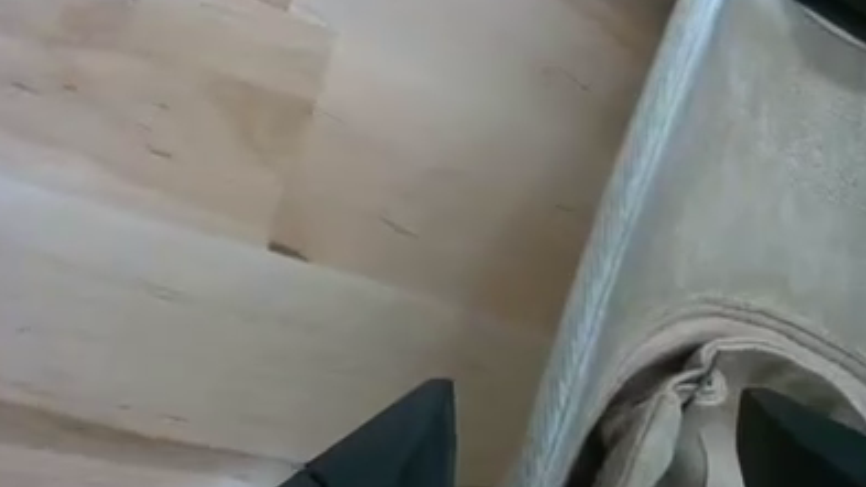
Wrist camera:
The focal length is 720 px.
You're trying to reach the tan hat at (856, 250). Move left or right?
right

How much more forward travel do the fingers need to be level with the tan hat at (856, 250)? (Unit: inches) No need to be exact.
3

